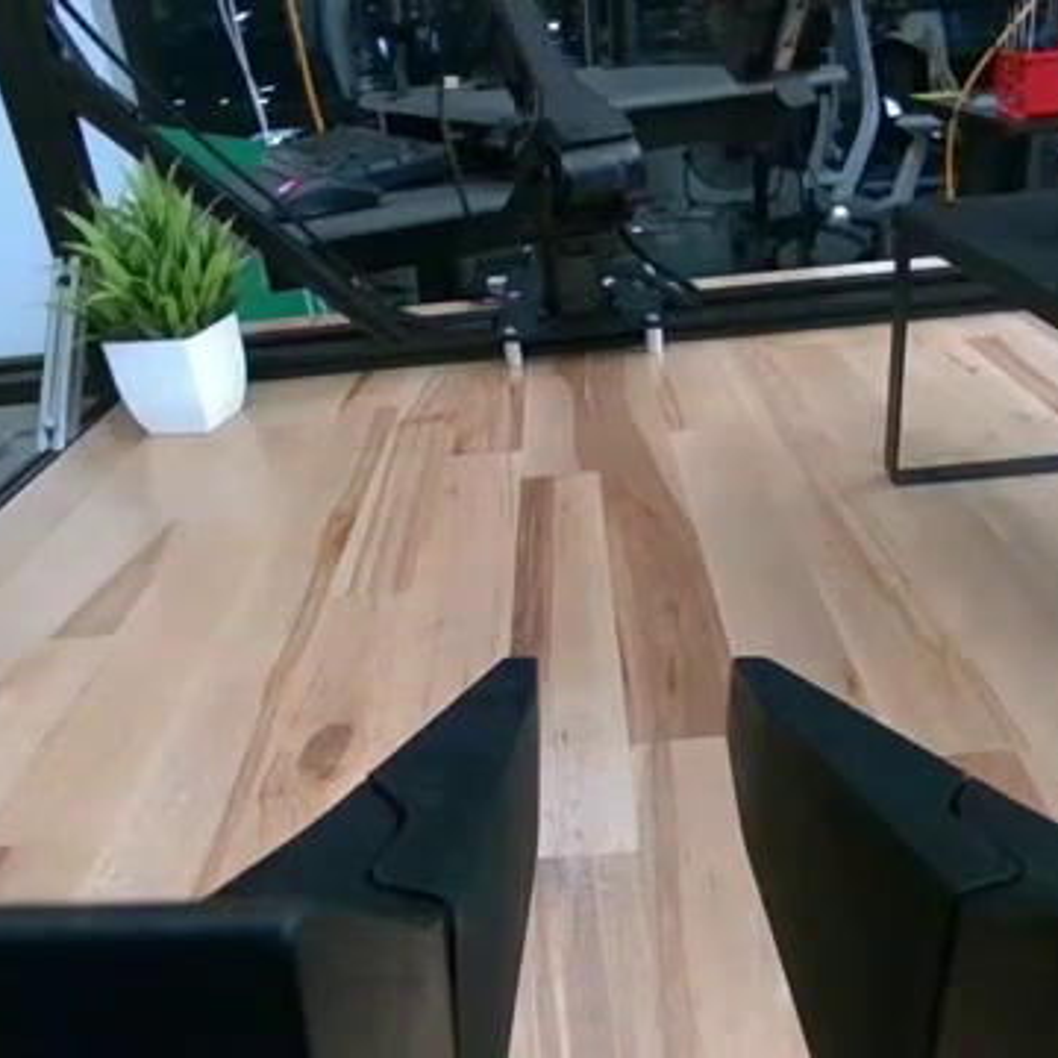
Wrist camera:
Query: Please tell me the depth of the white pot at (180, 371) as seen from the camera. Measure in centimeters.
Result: 61.6 centimeters
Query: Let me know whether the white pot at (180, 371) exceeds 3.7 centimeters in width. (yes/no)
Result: yes
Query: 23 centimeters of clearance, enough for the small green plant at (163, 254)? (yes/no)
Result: yes
